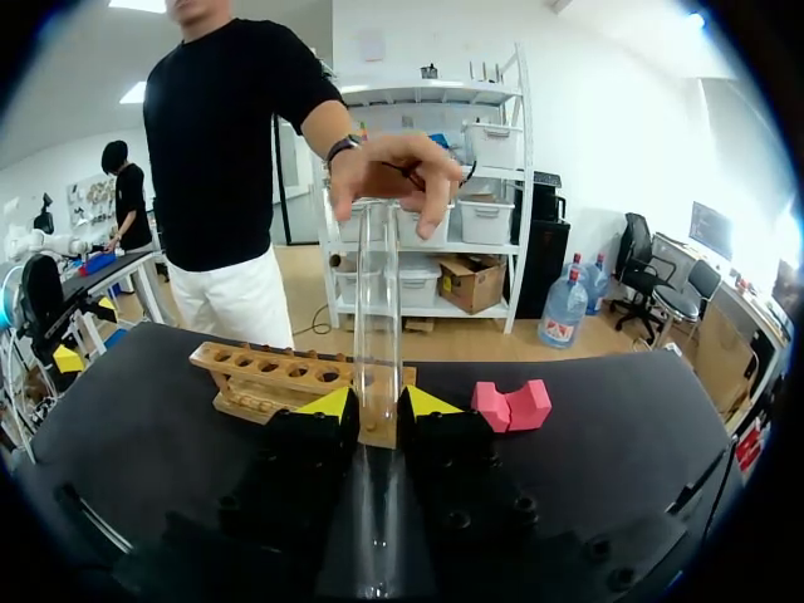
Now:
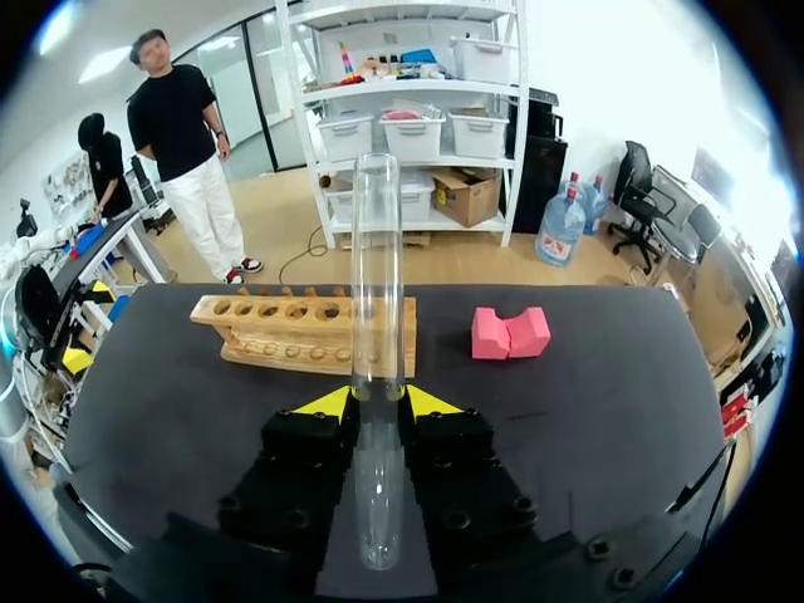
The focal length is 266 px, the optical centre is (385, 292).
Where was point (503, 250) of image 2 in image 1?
[505, 337]
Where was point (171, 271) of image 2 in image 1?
[173, 321]
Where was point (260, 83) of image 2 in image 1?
[283, 153]
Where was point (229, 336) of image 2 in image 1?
[224, 386]
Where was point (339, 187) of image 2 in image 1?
[348, 268]
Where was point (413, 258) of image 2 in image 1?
[416, 341]
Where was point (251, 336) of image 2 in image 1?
[247, 391]
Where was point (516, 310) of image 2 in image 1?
[517, 385]
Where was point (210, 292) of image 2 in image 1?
[212, 340]
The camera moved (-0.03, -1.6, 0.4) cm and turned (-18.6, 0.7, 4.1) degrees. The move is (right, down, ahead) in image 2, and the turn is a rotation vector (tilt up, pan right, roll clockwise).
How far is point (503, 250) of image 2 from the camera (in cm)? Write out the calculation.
Match in image 1: (505, 337)
Lens distortion: too large to triangulate
Depth by eye ≈ 155.4 cm
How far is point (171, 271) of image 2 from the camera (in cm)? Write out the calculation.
Match in image 1: (173, 321)
Lens distortion: too large to triangulate
Depth by eye ≈ 173.1 cm
